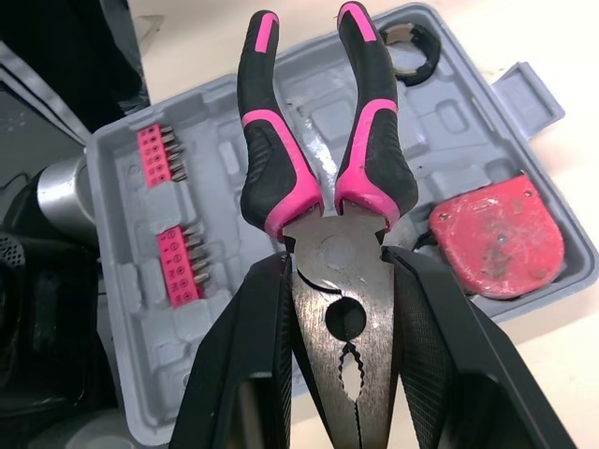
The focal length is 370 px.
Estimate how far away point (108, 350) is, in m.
0.29
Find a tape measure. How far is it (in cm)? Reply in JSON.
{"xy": [496, 235], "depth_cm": 18.6}
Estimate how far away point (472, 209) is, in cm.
19.3
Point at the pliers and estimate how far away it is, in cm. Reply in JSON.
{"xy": [326, 252], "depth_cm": 8.7}
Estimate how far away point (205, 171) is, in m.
0.25
